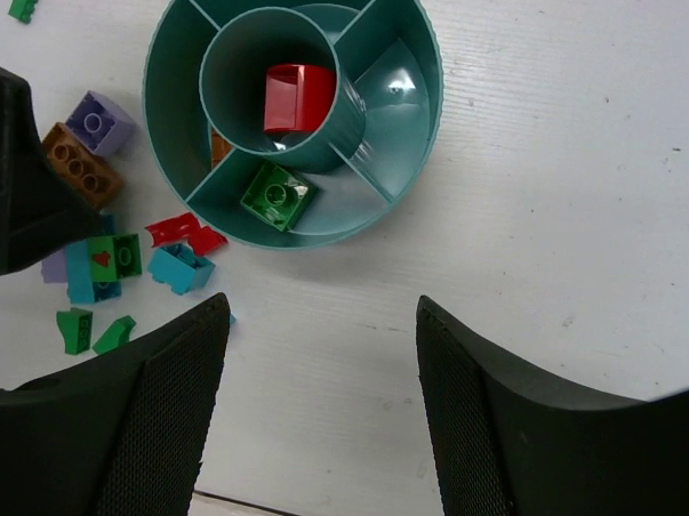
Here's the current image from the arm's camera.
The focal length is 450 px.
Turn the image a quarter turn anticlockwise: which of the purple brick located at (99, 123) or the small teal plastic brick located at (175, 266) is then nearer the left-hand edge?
The purple brick.
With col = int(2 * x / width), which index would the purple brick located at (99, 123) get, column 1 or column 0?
Column 0.
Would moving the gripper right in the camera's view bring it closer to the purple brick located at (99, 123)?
No.
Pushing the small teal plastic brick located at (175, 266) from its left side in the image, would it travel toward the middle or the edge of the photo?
The middle.
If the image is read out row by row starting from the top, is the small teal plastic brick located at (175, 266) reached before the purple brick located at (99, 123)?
No.
